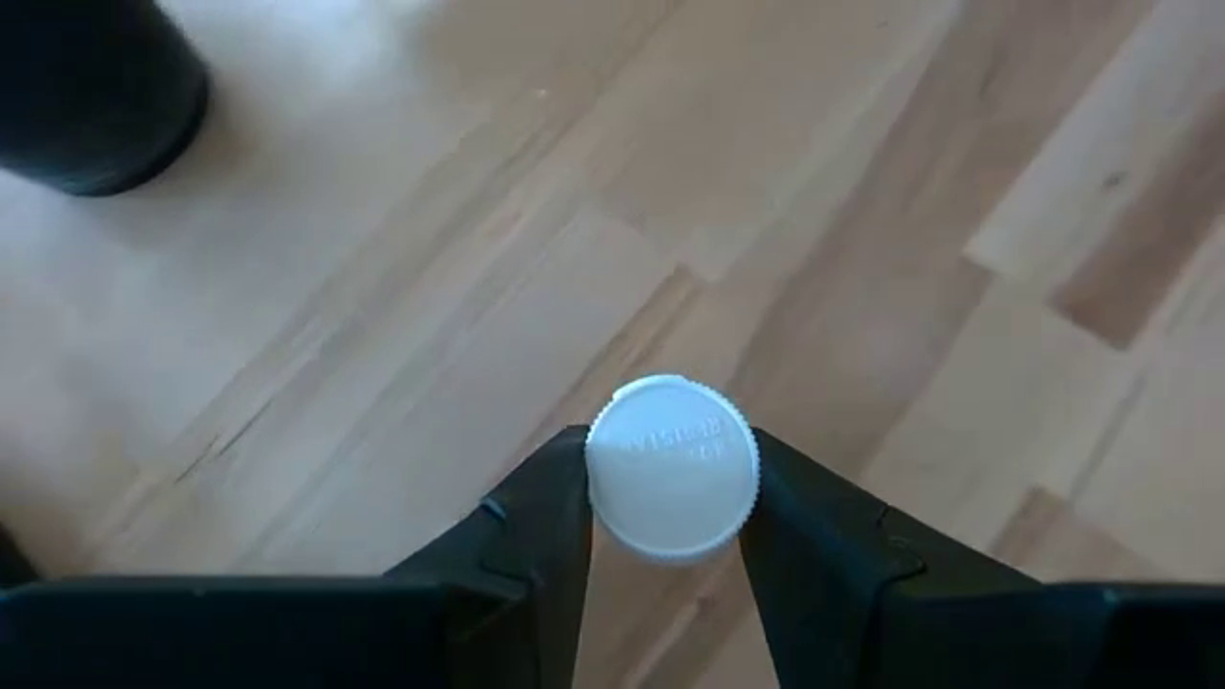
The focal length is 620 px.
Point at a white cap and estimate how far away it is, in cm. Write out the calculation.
Pixel: (674, 466)
Opposite edges: (590, 429), (751, 509)
Size in pixels = sqrt((751 - 590)^2 + (509 - 429)^2) = 180 px
True size ≈ 2.6 cm
Depth = focal length * true size / size in pixels = 620 * 2.6 / 180 = 9.0 cm
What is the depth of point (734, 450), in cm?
9.0
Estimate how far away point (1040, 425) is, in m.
0.15
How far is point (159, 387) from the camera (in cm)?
17.3
